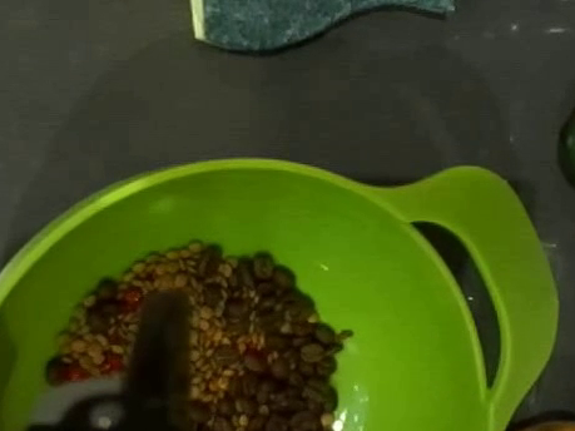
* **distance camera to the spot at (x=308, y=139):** 15 inches
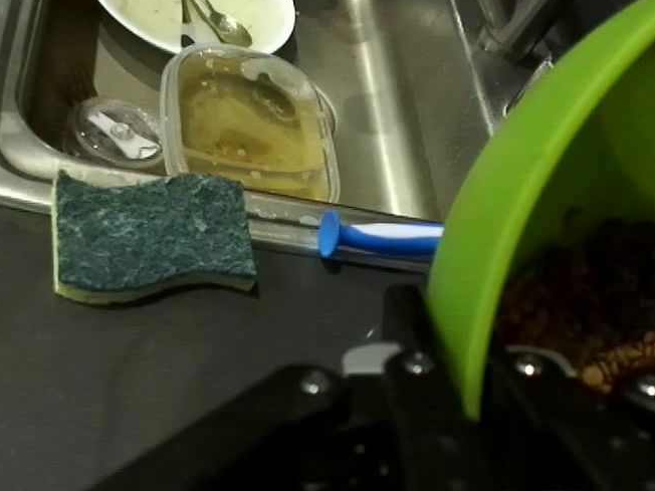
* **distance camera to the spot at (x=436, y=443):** 4 inches
